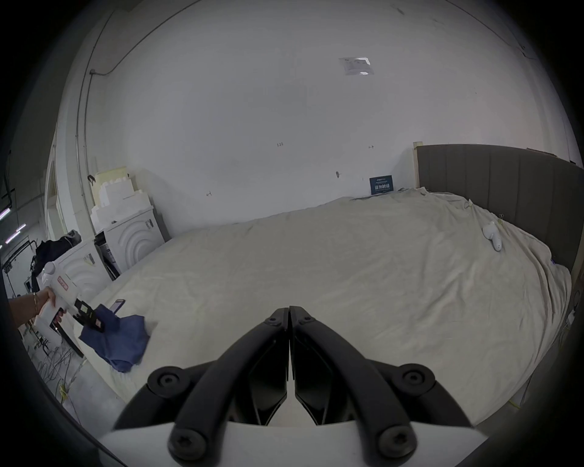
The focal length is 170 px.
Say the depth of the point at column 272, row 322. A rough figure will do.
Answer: About 9 centimetres.
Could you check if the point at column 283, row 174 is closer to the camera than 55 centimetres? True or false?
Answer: False.
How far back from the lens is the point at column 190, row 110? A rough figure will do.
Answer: About 98 centimetres.
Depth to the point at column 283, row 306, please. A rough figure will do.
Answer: About 37 centimetres.
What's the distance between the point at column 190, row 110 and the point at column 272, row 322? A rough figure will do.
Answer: About 158 centimetres.
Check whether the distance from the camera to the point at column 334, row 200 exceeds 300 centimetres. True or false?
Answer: False.
